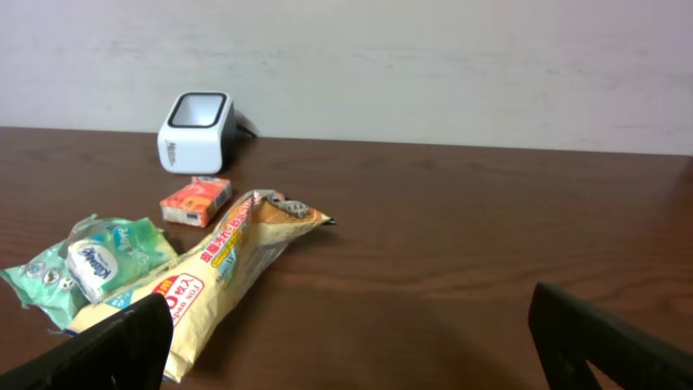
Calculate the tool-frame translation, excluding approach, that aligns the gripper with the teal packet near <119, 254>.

18.6 centimetres left, 9.5 centimetres down.

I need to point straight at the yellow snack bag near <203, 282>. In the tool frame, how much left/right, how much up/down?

9.4 centimetres left, 8.0 centimetres down.

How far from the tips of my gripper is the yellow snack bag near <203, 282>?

~16.9 centimetres.

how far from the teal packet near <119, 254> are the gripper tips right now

~26.9 centimetres.

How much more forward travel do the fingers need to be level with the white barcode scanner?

~39.8 centimetres.

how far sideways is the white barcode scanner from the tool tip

20.0 centimetres left.

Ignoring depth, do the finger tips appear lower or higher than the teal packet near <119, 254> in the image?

Lower.

